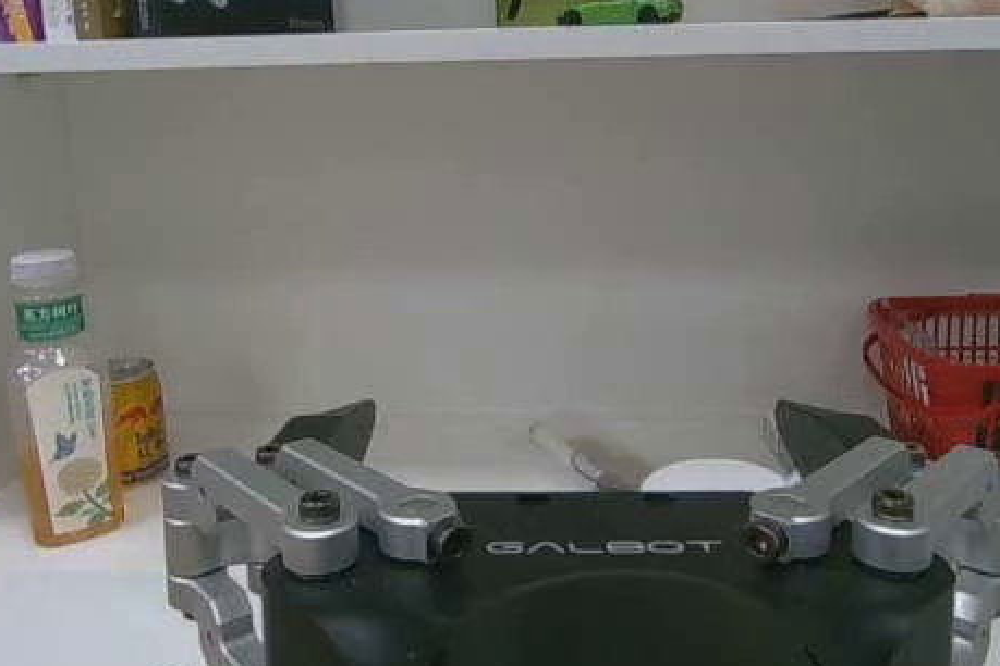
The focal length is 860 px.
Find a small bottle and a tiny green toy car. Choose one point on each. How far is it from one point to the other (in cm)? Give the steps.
Small bottle: pixel (62, 403), depth ≈ 58.1 cm
Tiny green toy car: pixel (632, 7), depth ≈ 49.8 cm
Difference across the image ≈ 45.3 cm
Depth difference = 58.1 − 49.8 = 8.3 cm
Total distance = √(difference across the image² + depth difference²) = √(45.3² + 8.3²) = 46.1 cm
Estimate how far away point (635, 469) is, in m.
0.671
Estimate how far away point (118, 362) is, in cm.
70.5
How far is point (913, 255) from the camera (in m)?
0.749
